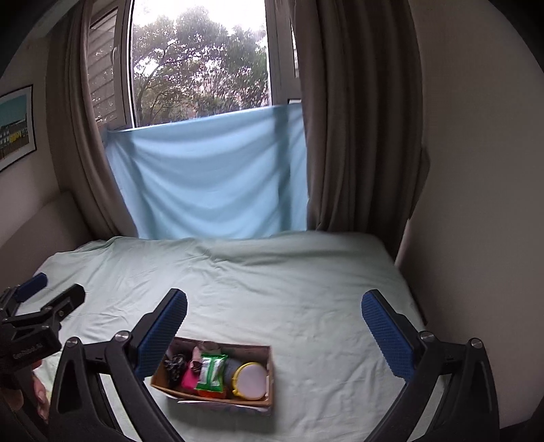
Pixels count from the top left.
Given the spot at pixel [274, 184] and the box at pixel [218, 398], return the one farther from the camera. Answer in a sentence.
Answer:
The spot at pixel [274, 184] sits farther back.
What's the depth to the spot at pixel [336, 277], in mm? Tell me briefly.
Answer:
769 millimeters or so.
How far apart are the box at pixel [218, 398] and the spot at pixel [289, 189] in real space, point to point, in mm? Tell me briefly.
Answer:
Roughly 1005 millimeters in a straight line.
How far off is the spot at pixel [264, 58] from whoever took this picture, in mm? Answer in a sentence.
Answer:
The camera is 782 millimeters from the spot at pixel [264, 58].
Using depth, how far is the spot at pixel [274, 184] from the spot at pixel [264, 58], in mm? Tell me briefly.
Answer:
About 696 millimeters apart.
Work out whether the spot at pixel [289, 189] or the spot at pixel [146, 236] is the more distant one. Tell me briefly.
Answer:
Probably the spot at pixel [146, 236].
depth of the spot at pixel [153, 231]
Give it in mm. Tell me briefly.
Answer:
Around 1293 millimeters.
